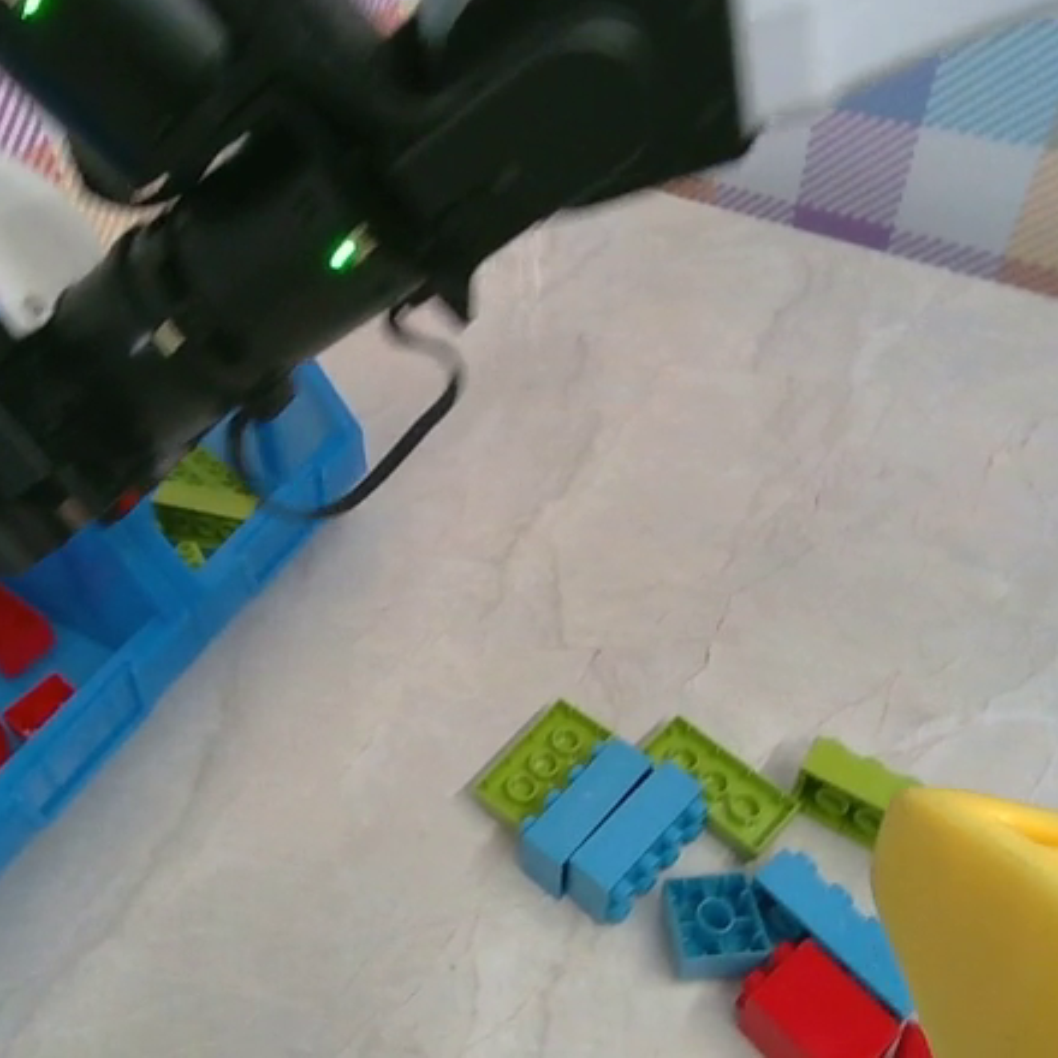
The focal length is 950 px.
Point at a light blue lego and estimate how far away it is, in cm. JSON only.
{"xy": [597, 787], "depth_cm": 39.2}
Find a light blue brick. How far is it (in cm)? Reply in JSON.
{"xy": [710, 912], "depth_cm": 36.3}
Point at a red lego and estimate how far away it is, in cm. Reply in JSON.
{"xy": [6, 626], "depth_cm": 49.6}
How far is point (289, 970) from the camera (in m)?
0.376
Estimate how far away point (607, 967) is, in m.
0.367
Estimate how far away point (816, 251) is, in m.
0.763
